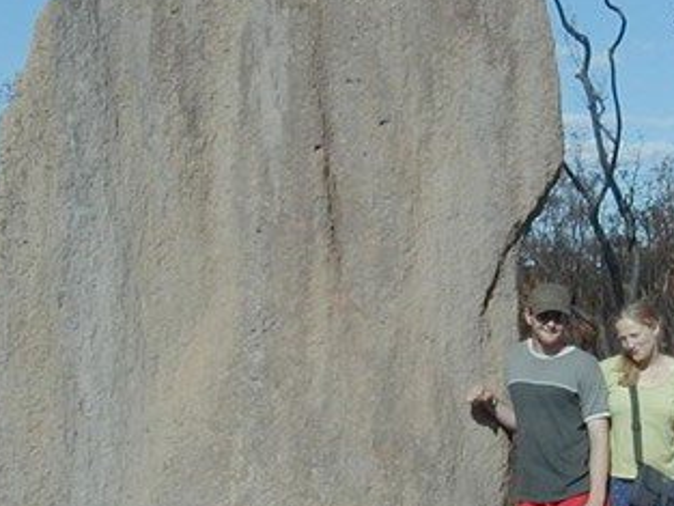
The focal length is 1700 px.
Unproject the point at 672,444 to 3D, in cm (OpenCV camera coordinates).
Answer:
(138, 79, 694)

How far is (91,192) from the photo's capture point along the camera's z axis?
708cm

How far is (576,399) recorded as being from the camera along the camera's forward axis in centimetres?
687

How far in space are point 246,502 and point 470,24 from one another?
226 centimetres

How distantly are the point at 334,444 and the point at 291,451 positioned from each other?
183mm

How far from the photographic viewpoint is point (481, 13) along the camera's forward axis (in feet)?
24.2

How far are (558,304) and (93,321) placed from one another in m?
1.91

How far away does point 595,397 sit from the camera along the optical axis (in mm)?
6838

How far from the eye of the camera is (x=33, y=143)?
7049 millimetres

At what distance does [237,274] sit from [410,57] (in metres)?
1.20

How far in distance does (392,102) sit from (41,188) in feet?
4.97

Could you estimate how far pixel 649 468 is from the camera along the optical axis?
691 centimetres

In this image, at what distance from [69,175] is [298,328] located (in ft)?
3.72

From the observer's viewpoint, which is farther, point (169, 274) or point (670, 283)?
point (670, 283)

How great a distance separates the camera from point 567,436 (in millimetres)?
6846

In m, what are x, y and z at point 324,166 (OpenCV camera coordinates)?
(-0.05, -0.36, 7.15)

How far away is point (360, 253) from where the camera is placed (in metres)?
7.13

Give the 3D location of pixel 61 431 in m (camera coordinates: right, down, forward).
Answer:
(-1.13, 0.73, 7.02)

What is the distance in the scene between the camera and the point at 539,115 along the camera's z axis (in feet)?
24.3

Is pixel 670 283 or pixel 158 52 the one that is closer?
pixel 158 52
